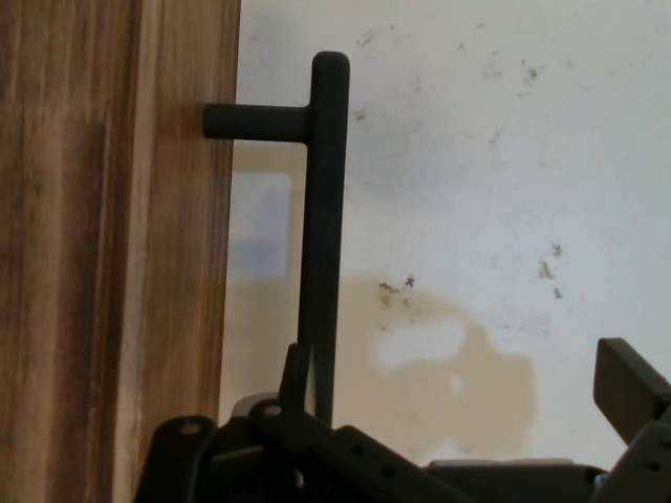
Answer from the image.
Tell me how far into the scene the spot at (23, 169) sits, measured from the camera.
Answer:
Around 17.7 cm.
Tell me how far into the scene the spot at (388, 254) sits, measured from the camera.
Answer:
Around 30.5 cm.
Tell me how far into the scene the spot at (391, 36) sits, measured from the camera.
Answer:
Around 31.0 cm.
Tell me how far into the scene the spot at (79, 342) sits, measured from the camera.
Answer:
Around 17.6 cm.
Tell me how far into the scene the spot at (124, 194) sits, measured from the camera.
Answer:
Around 18.4 cm.
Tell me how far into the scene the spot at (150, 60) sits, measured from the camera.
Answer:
Around 19.4 cm.
